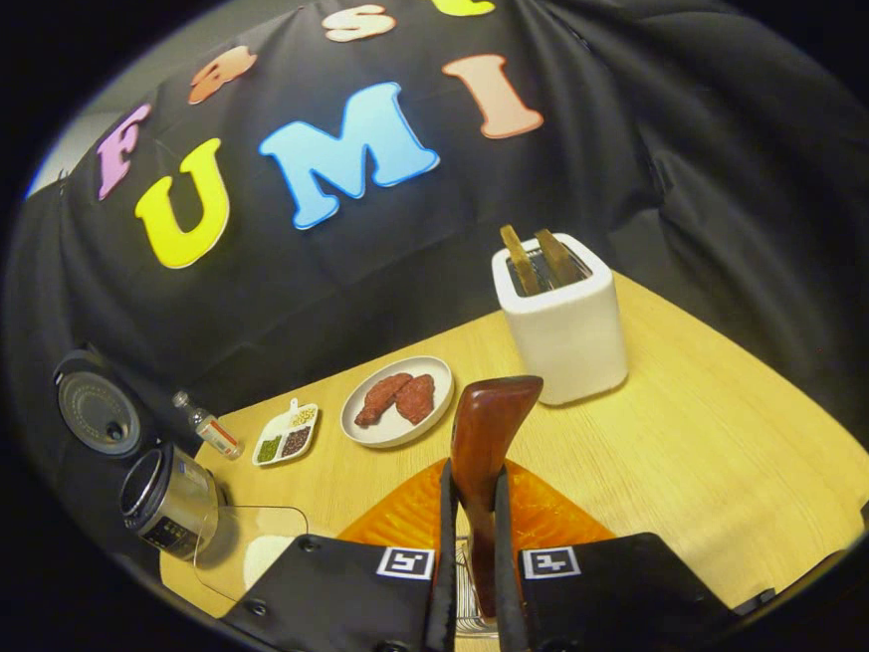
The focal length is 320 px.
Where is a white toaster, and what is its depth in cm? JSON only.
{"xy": [562, 312], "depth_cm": 29.4}
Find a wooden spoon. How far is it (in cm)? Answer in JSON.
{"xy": [485, 451], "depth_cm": 10.5}
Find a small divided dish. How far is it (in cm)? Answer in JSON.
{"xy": [286, 436], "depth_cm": 50.8}
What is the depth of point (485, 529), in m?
0.108
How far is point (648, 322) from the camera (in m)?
0.441
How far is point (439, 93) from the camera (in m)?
0.555
